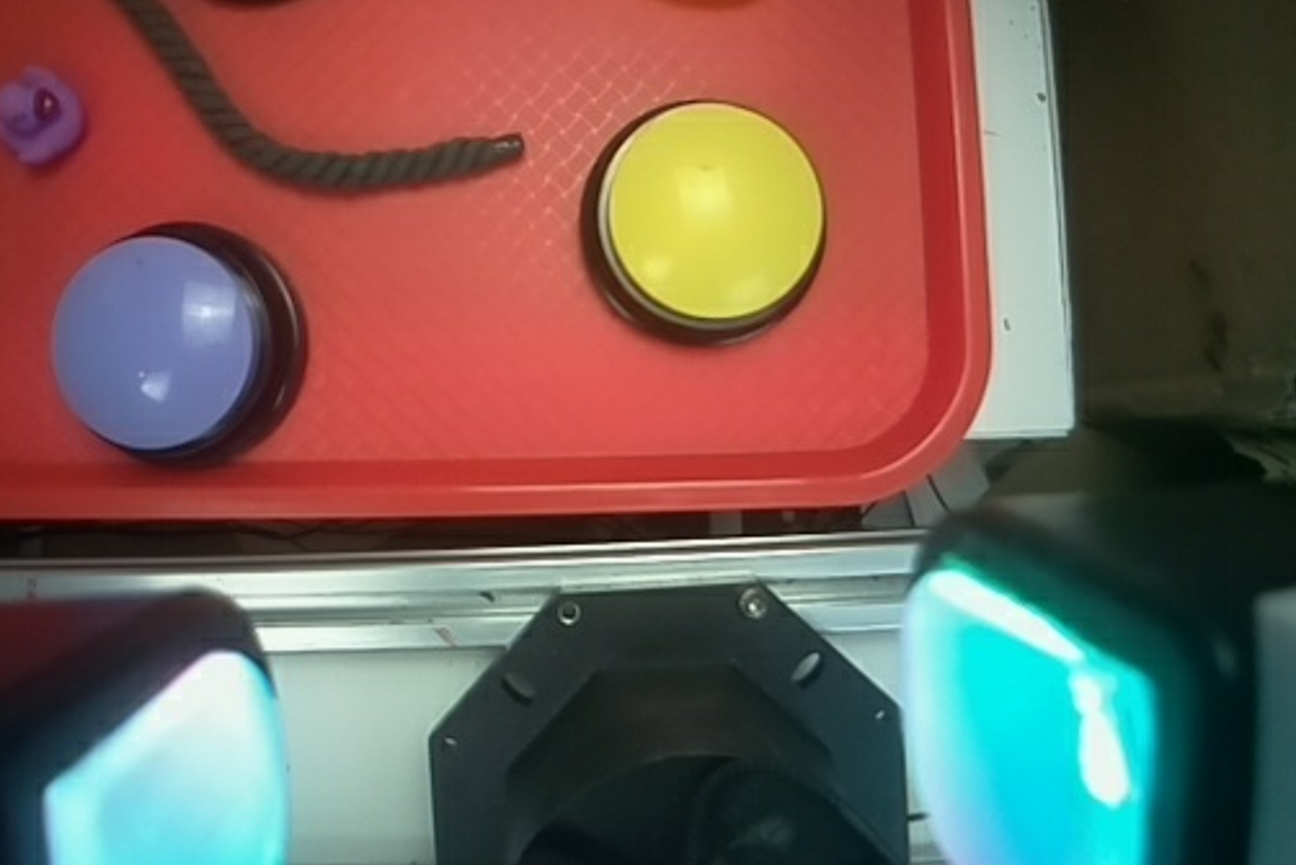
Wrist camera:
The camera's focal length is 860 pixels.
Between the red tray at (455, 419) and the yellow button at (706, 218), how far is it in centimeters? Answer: about 11.3cm
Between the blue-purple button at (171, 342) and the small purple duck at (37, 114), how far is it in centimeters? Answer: about 10.9cm
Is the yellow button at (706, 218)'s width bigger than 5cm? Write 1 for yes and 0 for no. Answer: 1
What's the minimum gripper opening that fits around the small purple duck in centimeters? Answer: about 3.1cm
